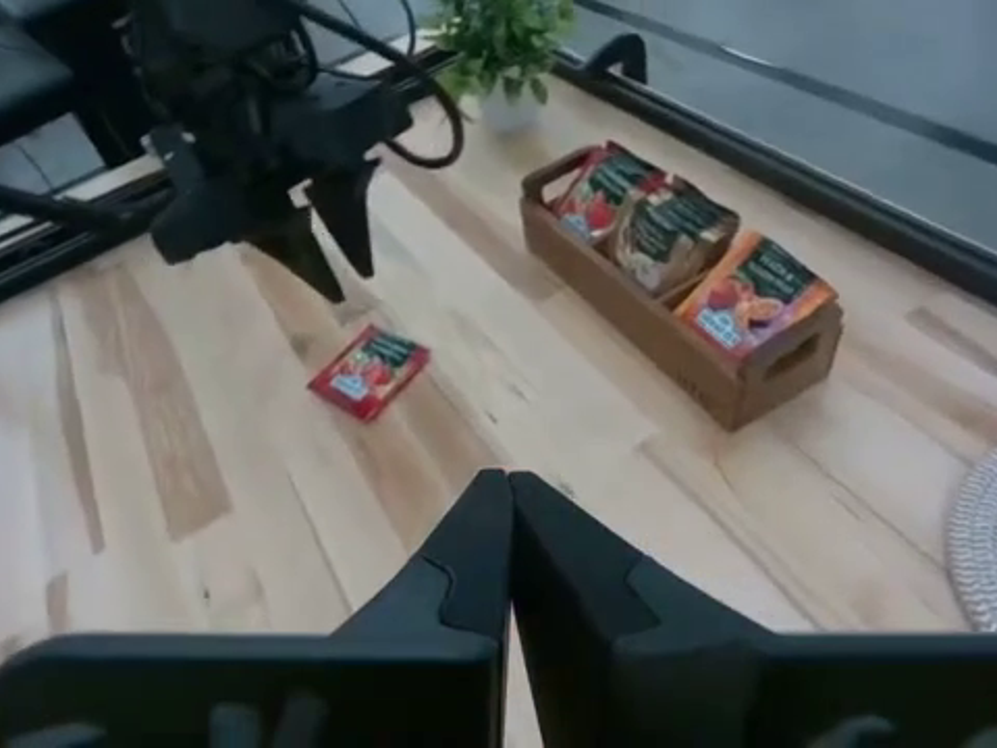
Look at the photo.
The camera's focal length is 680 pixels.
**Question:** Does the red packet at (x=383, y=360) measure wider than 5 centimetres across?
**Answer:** yes

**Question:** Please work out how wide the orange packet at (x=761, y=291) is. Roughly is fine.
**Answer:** ~7 centimetres

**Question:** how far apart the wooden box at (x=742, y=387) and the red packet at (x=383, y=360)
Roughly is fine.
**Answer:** ~25 centimetres

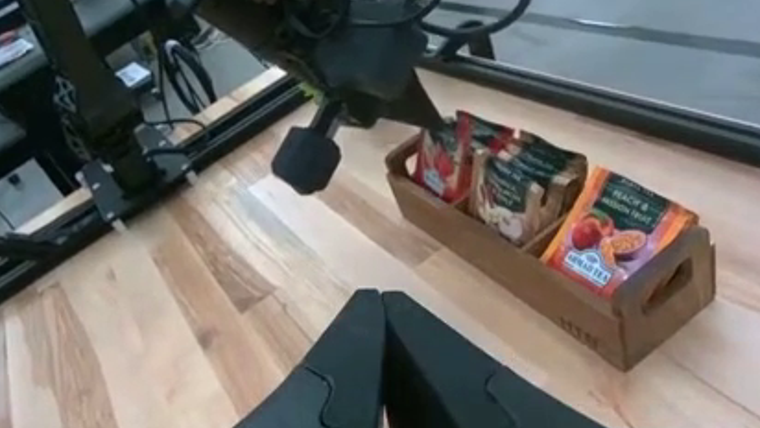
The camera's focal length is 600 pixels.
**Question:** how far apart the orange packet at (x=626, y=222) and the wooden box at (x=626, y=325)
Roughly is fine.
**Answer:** ~6 centimetres

